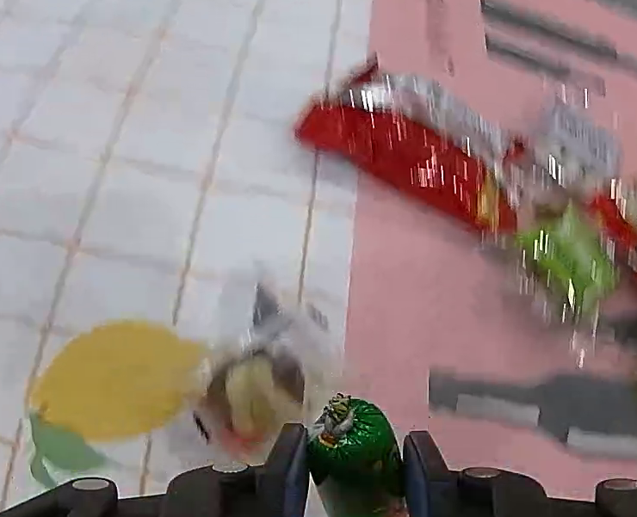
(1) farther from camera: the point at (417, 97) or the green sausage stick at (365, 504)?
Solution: Looks like the point at (417, 97).
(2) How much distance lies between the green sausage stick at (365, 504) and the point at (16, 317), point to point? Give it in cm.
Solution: Roughly 16.0 cm in a straight line.
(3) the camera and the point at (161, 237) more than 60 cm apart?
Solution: Nope.
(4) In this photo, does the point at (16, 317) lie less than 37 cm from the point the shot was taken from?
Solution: Yep.
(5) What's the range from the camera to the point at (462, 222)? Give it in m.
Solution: Roughly 0.297 m.
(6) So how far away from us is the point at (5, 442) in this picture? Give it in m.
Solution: Somewhere near 0.201 m.
